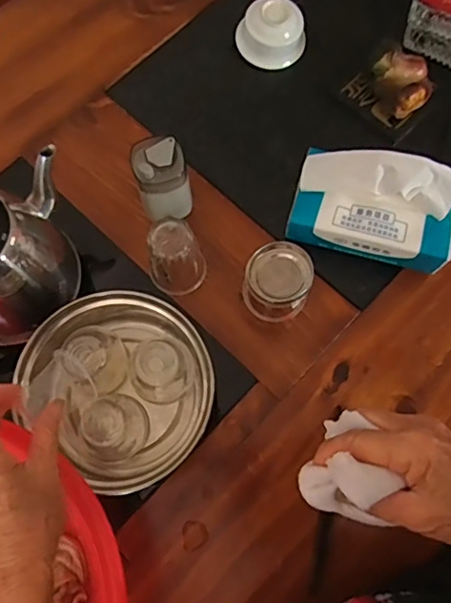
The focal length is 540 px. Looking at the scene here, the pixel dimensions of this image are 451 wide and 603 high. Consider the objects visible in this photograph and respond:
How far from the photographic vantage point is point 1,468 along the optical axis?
13.56 inches

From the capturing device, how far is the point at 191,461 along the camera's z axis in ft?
1.68

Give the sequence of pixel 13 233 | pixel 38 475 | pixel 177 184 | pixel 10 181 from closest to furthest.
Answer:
1. pixel 38 475
2. pixel 13 233
3. pixel 177 184
4. pixel 10 181

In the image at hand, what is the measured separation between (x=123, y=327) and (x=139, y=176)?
144 millimetres

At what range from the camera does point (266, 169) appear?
598 millimetres

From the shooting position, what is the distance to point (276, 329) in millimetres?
544

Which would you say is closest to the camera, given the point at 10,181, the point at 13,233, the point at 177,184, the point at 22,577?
the point at 22,577

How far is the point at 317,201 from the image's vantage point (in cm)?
52.8

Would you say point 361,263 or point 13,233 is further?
point 361,263

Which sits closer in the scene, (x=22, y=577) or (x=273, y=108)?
(x=22, y=577)

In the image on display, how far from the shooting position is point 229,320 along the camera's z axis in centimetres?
54.3

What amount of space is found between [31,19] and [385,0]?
1.447 ft

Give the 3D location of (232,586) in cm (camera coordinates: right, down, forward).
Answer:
(0.6, 24.8, 47.3)

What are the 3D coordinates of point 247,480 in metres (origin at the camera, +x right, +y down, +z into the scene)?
(0.020, 0.165, 0.499)

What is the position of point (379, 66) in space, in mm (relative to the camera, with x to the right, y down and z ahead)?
(177, -271, 614)

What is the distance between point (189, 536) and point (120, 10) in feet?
1.99

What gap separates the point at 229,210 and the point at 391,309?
201 mm

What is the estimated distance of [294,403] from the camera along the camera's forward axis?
0.52 metres

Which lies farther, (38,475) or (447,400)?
(447,400)

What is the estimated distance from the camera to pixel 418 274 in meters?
0.56

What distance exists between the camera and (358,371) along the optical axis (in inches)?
20.80

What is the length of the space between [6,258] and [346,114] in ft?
1.35

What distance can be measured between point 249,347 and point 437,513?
256 mm
